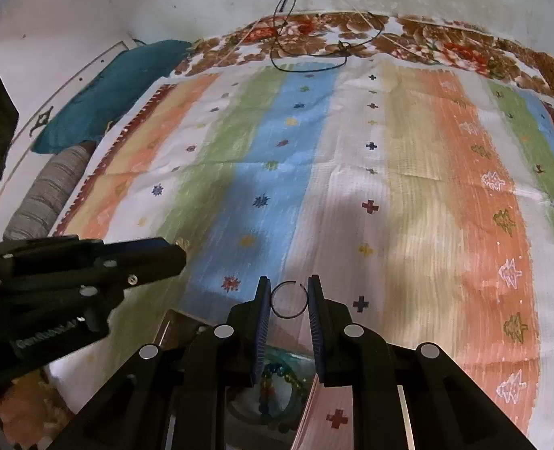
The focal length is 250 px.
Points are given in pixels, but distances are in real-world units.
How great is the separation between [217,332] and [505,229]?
33.2 centimetres

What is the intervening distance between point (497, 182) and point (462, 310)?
7.85 inches

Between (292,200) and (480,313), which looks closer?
(480,313)

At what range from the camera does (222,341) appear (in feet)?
0.241

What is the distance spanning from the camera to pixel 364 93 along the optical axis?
408 millimetres

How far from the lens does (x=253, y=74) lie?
55.6cm

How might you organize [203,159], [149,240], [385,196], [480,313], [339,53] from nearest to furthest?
[149,240]
[480,313]
[385,196]
[203,159]
[339,53]

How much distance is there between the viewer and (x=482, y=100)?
13.45 inches

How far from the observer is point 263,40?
668 mm

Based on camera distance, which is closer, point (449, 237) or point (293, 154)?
point (449, 237)

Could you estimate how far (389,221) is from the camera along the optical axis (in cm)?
25.7

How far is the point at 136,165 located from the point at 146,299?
31.6 cm

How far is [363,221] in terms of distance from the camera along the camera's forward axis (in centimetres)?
26.5

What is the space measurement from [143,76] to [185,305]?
82.0 centimetres

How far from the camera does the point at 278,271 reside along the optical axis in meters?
0.264

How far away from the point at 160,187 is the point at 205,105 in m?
0.253

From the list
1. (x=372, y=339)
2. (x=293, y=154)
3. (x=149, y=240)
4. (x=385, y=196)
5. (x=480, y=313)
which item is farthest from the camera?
(x=293, y=154)

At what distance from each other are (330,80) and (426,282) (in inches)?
17.62

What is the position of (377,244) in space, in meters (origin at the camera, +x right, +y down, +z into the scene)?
(0.107, 0.020, 0.248)

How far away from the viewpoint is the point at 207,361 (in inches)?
2.54

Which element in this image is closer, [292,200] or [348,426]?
[348,426]

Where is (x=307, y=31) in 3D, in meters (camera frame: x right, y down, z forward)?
(0.091, -0.647, 0.637)

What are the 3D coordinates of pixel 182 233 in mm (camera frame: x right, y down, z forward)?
(-130, 12, 324)
